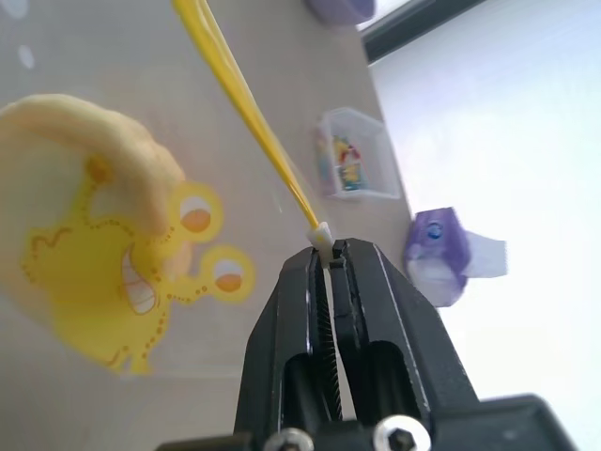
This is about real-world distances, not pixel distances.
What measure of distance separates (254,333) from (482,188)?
76.5 centimetres

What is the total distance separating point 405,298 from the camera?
0.07 meters

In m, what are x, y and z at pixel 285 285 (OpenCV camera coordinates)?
(-0.003, 0.013, 0.080)

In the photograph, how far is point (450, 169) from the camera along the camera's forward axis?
767mm

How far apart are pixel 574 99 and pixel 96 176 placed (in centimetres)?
74.7

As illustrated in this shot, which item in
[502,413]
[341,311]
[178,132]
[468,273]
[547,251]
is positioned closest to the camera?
[502,413]

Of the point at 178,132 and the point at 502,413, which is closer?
the point at 502,413

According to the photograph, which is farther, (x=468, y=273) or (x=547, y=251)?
(x=547, y=251)

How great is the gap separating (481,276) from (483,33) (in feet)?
1.69

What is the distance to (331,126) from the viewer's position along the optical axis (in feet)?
1.44

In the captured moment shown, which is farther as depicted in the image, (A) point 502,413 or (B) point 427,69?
(B) point 427,69

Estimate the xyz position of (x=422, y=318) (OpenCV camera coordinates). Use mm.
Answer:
(22, 17, 66)

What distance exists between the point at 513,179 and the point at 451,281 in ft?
1.04

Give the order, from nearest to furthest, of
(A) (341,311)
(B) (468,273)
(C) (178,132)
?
(A) (341,311) → (C) (178,132) → (B) (468,273)

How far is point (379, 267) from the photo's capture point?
0.08m

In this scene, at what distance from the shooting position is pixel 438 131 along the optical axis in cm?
77.8

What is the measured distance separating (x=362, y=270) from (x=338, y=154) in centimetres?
37.7

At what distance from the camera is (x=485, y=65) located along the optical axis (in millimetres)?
721

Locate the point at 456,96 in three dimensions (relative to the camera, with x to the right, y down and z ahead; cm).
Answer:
(32.6, -26.3, 75.5)

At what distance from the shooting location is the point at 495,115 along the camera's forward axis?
71.3 cm

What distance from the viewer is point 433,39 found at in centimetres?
77.7

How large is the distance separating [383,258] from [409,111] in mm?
805

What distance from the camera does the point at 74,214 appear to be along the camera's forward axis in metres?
0.21
